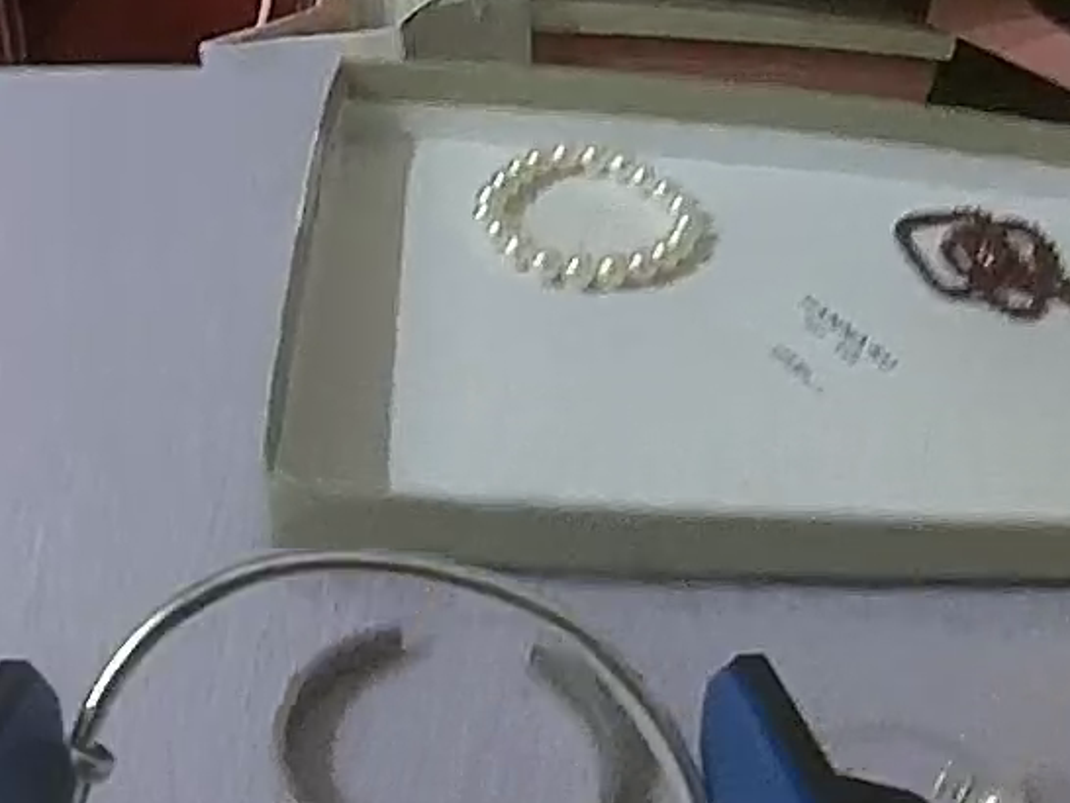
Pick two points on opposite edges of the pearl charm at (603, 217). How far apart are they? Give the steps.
True size ≈ 7.3 cm
Edge pixels: (475, 217), (708, 217)
Apparent size = 708 − 475 = 233 px
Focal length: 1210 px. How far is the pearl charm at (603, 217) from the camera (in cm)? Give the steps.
Distance = focal length × true size / apparent size = 1210 × 7.3 / 233 = 37.9 cm
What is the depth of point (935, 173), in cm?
39.0
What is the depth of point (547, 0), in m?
0.73
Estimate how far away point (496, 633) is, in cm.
25.1
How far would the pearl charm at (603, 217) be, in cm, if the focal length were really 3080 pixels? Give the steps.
Distance = focal length × true size / apparent size = 3080 × 7.3 / 233 = 96.5 cm
